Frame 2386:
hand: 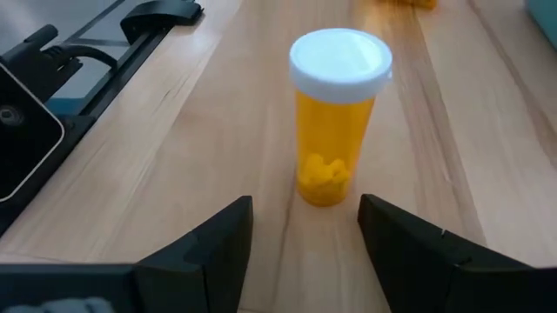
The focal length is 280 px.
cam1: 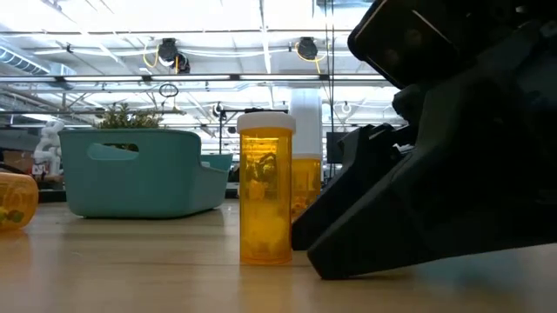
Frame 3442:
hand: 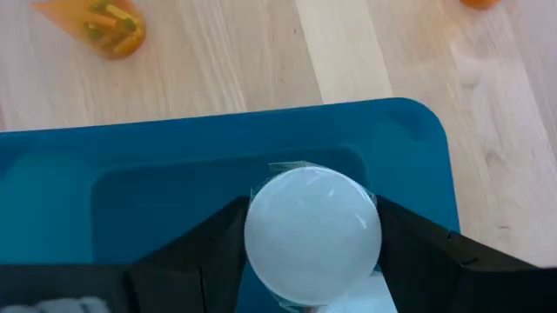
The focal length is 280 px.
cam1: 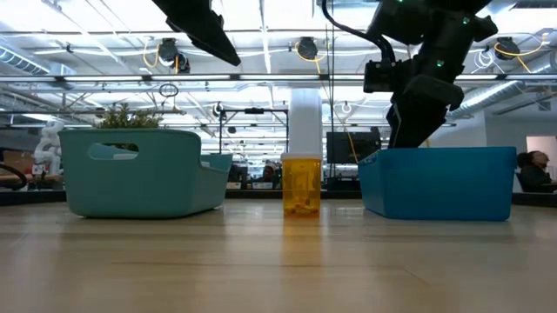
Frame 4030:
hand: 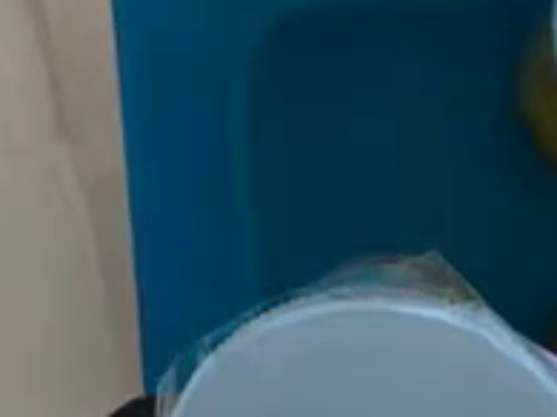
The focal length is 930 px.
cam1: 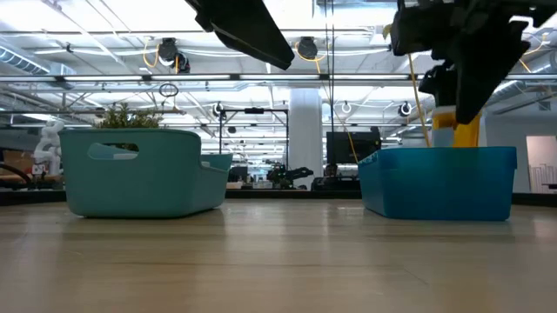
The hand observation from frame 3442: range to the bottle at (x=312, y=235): 9.0 centimeters
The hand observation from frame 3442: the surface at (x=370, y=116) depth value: 11.5 centimeters
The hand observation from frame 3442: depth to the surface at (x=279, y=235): 9.0 centimeters
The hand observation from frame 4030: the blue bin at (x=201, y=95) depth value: 16.9 centimeters
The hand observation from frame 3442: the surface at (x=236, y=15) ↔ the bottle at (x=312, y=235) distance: 15.0 centimeters
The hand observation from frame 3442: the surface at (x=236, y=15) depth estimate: 17.8 centimeters
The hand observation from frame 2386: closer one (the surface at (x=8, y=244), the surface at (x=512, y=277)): the surface at (x=512, y=277)
